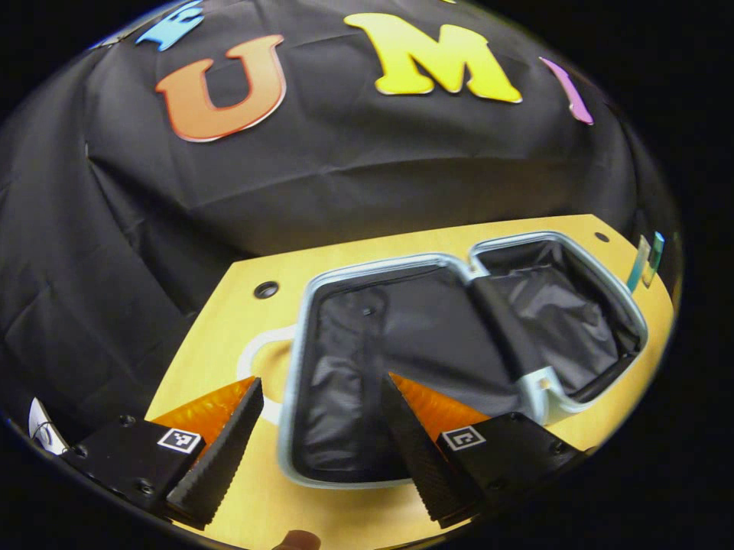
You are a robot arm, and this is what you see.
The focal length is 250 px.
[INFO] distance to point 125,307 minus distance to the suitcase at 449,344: 12.8 centimeters
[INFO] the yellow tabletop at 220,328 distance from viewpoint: 31.8 centimeters
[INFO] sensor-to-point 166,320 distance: 45.2 centimeters
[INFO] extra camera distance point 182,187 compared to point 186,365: 12.9 centimeters
